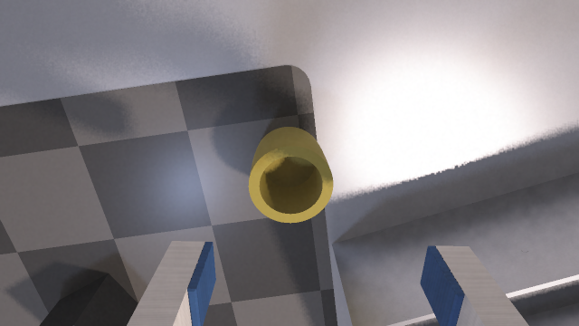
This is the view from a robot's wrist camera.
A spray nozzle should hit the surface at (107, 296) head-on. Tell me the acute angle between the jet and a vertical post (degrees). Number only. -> 90
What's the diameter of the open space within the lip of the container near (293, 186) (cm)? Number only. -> 3
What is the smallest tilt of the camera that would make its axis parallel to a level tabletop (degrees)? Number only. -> 68
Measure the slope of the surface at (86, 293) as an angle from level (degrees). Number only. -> 90
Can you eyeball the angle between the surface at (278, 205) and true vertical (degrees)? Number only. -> 0
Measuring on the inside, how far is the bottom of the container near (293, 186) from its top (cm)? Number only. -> 3
